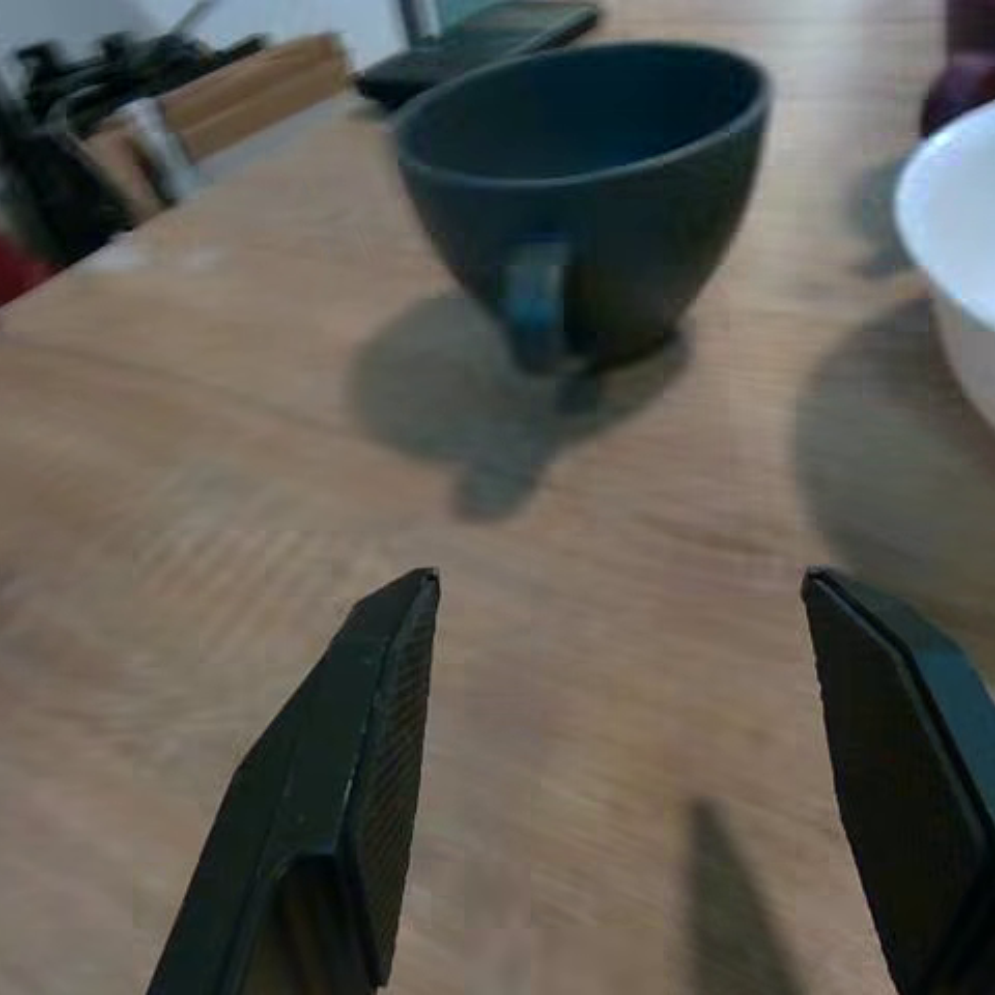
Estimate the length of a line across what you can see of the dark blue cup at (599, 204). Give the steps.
True span ≈ 7.5 cm
Edge pixels: (434, 244), (755, 168)
Span in pixels = sqrt((755 - 434)^2 + (244 - 168)^2) = 330 px
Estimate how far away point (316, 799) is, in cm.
6.7
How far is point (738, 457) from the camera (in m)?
0.18
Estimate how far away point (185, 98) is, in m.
0.75
